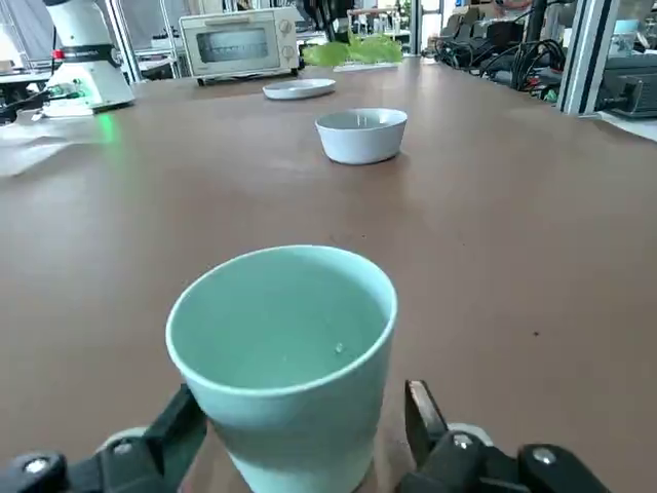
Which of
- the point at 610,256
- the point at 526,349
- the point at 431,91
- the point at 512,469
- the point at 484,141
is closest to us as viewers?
the point at 512,469

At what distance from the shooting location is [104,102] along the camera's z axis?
0.989 metres

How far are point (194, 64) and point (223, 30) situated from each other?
143mm

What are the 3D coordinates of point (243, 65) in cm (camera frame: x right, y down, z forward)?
(-28.8, -61.3, 132.5)

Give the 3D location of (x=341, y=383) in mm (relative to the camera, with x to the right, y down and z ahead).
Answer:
(3, 34, 100)

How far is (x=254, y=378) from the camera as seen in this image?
0.524 ft

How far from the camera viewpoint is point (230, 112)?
2.866 ft

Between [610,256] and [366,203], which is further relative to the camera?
[366,203]

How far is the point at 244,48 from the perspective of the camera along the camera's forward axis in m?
1.301

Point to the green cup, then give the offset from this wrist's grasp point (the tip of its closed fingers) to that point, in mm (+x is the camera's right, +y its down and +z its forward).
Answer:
(282, 350), offset (-11, -12, 11)

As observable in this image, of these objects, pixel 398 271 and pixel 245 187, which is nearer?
pixel 398 271

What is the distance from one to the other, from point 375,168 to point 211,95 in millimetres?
818

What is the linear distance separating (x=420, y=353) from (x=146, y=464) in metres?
0.156

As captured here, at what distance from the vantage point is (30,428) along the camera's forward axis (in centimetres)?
19.6

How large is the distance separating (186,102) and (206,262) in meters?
0.872

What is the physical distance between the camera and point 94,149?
679 mm

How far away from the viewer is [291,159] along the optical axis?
0.543 meters

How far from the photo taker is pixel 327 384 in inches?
3.82
